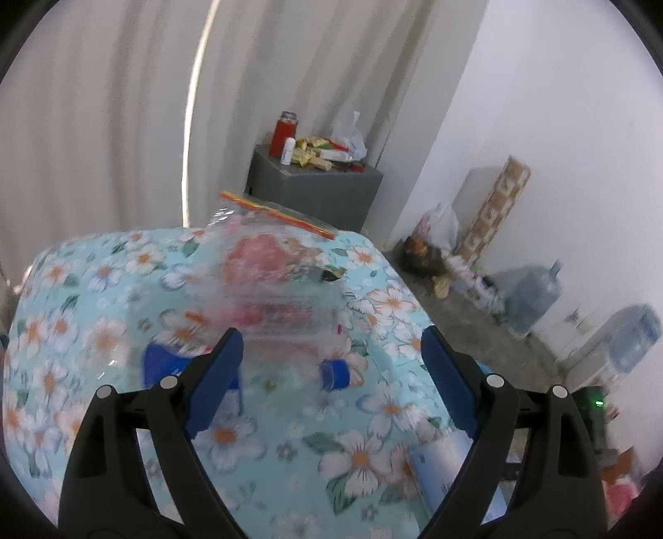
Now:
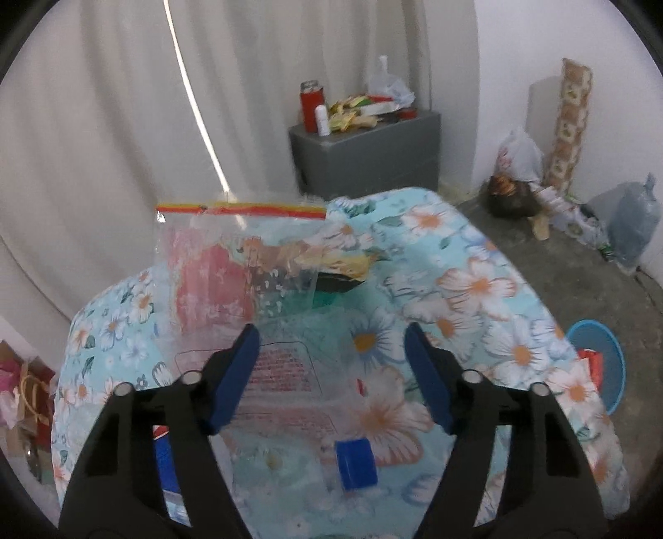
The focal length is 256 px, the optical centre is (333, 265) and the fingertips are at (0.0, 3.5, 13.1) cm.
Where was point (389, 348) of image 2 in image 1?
[342, 320]
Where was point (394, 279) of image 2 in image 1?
[343, 286]
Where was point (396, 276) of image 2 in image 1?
[344, 285]
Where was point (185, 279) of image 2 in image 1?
[240, 248]
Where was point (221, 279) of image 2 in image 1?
[271, 255]
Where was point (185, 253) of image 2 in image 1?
[240, 232]
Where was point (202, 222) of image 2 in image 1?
[259, 217]
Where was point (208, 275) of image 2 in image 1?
[261, 250]
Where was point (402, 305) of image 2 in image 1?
[348, 301]
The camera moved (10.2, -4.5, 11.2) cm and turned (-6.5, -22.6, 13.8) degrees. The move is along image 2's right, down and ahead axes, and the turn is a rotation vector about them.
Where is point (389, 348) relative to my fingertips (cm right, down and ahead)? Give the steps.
In image 1: (342, 320)
Lens distortion: small
Without the rotation = (342, 320) rotated by (6.5, 22.6, -13.8) degrees = (459, 277)
Parallax in y = 277 − 348 = -71 px
Pixels from centre = 277 − 265 = 12 px
Depth = (focal length × move down − pixels from centre × move ahead) ÷ parallax = (256 × (-4.5) − 12 × 11.2) ÷ (-71) = (-1152 − 134.4) ÷ (-71) = -1286.4 ÷ (-71) = 18.1 cm
Right of the camera ≈ 4.2 cm
Down from the camera ≈ 6.1 cm
Offset = (right, down, depth) − fingertips = (4.2, 6.1, 18.1) − (0.0, 3.5, 13.1) = (4.2, 2.6, 5.0) cm
If I closed now, would that point be between the fingertips? no
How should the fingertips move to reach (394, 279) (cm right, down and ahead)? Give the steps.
In image 1: (343, 286)
Lens distortion: small
Without the rotation = (343, 286) rotated by (6.5, 22.6, -13.8) degrees = (452, 241)
Parallax in x = 452 − 394 = 58 px
Pixels from centre = 452 − 333 = 119 px
Depth = (focal length × move right − pixels from centre × move ahead) ÷ parallax = (256 × 10.2 − 119 × 11.2) ÷ 58 = (2611.2 − 1332.8) ÷ 58 = 1278.4 ÷ 58 = 22.0 cm
Right of the camera = (x − centre x) × depth ÷ focal length = (394 − 333) × 22.0 ÷ 256 = 5.2 cm
Down from the camera = (y − centre y) × depth ÷ focal length = (279 − 265) × 22.0 ÷ 256 = 1.2 cm
Offset = (right, down, depth) − fingertips = (5.2, 1.2, 22.0) − (0.0, 3.5, 13.1) = (5.2, -2.3, 8.9) cm
If I closed now, would that point be between the fingertips? no
